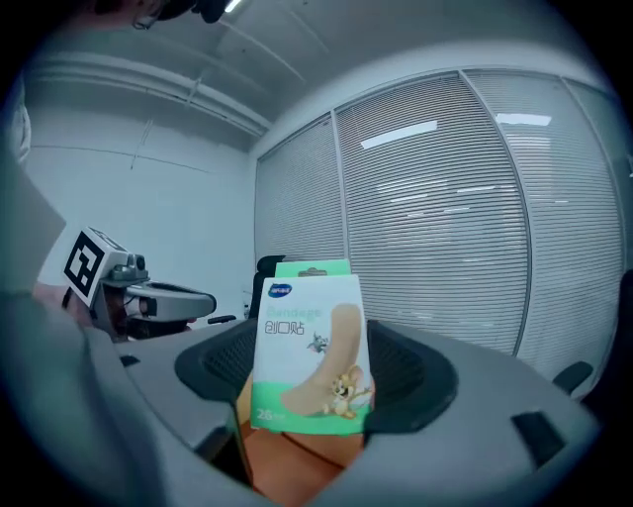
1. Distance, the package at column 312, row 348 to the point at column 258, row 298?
52.6 inches.
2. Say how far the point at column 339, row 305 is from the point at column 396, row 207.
35.1 inches.
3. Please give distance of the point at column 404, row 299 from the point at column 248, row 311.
56.6 inches.
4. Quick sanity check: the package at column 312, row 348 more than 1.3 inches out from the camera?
Yep.
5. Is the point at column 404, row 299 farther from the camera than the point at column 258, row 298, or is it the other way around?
The point at column 258, row 298.
